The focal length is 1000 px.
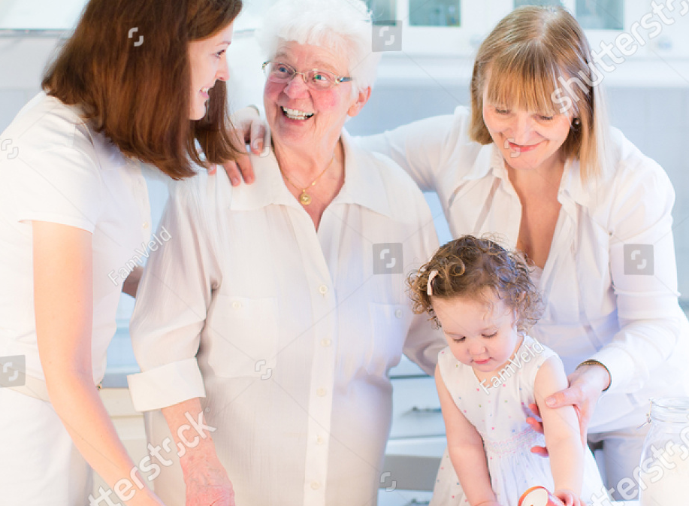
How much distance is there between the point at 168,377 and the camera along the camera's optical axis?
143 centimetres

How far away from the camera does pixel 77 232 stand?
1.19 metres

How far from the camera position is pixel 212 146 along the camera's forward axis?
1.53 metres

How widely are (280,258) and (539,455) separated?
0.50m

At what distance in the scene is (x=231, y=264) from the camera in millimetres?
1549

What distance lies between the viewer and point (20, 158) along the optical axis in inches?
49.0

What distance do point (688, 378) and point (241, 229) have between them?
2.74 feet

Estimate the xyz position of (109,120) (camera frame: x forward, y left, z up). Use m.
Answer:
(1.30, 0.30, 0.17)

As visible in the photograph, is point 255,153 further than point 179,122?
Yes

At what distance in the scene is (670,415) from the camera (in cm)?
121

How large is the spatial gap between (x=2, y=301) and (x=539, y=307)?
0.79 meters

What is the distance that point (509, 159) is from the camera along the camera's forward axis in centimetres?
151

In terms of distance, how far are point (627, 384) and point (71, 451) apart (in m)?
0.82

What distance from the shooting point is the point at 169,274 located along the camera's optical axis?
151cm

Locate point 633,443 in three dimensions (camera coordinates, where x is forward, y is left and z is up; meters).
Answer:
(1.75, -0.51, -0.34)

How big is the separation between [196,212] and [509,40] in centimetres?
53

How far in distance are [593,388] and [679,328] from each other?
30 centimetres

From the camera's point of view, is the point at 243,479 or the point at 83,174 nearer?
the point at 83,174

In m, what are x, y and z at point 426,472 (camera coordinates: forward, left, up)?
(2.17, -0.18, -0.48)

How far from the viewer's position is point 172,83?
1.29 meters
